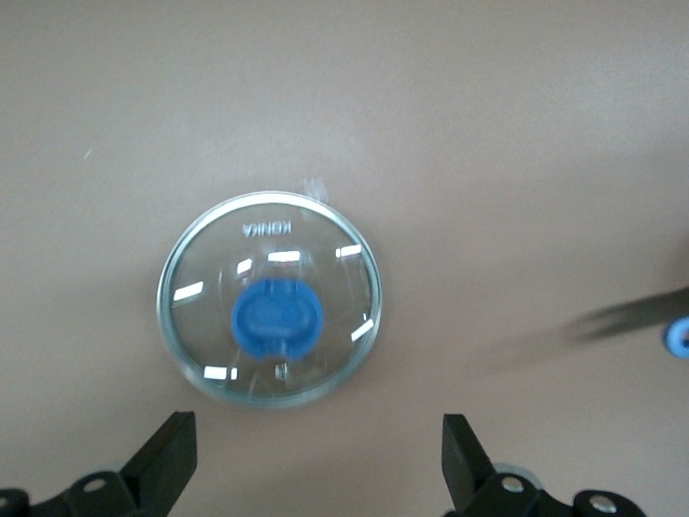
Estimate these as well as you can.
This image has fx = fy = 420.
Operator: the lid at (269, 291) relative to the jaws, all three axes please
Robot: 49mm to the left, 28mm up, 154mm forward.
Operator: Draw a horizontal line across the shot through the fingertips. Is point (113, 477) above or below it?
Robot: Below.
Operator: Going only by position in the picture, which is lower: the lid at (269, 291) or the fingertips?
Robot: The fingertips.
